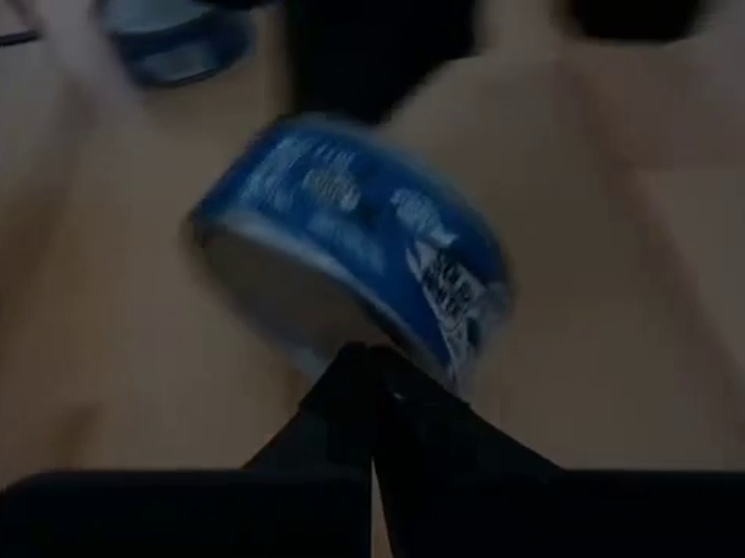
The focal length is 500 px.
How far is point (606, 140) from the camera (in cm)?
21.1
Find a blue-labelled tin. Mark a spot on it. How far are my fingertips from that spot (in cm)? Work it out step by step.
Where the fingertips would meet: at (375, 370), depth ~ 11.0 cm
Blue-labelled tin: at (351, 253), depth ~ 10.1 cm
Ahead = object depth - fingertip depth = 10.1 - 11.0 = -0.9 cm
Right of the fingertips ~ -0.6 cm
Down from the fingertips ~ -2.5 cm
Distance = sqrt(ahead**2 + right**2 + down**2) = sqrt((-0.9)**2 + (-0.6)**2 + (-2.5)**2) = 2.7 cm
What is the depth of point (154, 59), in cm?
26.6
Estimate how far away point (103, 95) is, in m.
0.29
